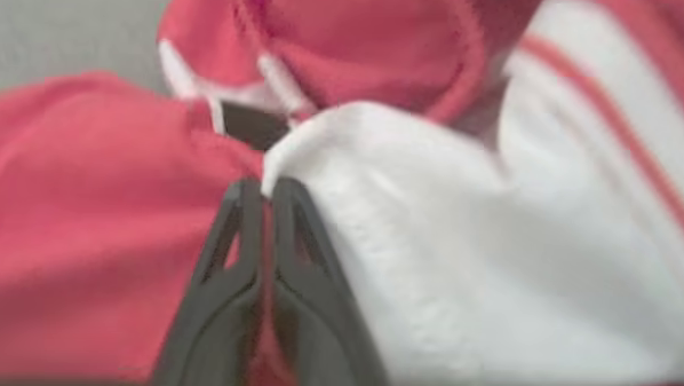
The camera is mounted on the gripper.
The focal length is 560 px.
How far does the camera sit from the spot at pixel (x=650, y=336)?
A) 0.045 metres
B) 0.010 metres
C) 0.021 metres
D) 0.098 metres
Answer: D
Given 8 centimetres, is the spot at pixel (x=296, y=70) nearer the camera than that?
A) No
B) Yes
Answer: A
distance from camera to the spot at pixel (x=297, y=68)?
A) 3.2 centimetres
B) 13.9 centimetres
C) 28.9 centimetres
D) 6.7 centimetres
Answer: B
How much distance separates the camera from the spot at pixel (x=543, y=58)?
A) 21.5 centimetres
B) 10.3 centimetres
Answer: B
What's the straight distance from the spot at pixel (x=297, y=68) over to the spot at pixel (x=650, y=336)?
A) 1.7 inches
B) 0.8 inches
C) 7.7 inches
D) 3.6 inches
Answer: D
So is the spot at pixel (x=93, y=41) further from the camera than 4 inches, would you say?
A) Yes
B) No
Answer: A
